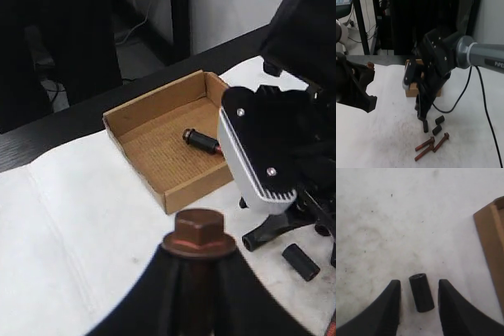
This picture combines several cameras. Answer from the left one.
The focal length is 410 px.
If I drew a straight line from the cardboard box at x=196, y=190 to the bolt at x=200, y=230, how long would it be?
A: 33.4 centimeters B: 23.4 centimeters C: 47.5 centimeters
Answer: A
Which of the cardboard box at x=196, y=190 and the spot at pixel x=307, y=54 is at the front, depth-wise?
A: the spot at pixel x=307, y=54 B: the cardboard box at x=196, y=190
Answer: A
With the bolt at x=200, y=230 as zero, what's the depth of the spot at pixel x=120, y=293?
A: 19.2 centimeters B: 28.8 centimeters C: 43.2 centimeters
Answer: B
